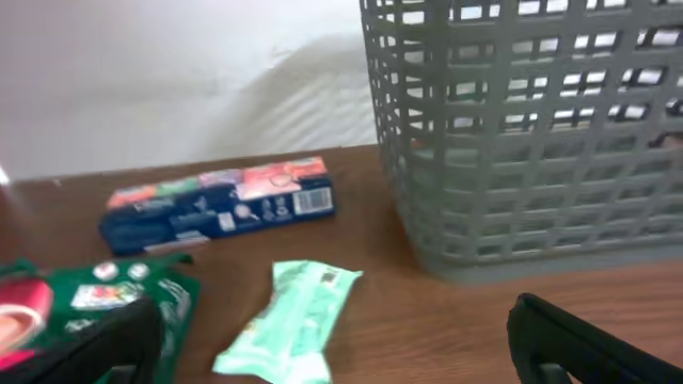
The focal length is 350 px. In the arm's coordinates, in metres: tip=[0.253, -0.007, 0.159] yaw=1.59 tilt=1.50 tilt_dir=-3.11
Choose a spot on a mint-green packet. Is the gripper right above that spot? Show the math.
Mint-green packet: at (294, 320)
Where the gripper would land: below the image
Gap right in the image ≈ -0.046 m
Gap up in the image ≈ 0.114 m
Image right, in the arm's axes = (cos(yaw), sin(yaw)) = (cos(1.59), sin(1.59)) = (-0.019, 1.000)
Image up, in the arm's axes = (-sin(yaw), cos(yaw)) = (-1.000, -0.019)
Move = gap right · image right + gap up · image up = -0.046 · (-0.019, 1.000) + 0.114 · (-1.000, -0.019) = (-0.113, -0.048) m
Target = tip + move = (0.253, -0.007) + (-0.113, -0.048) = (0.140, -0.055) m
Distance to move = √((-0.113)² + (-0.048)²) = 0.123 m
Lined up (within 0.02 m)? 0.123 ≥ 0.02, so no
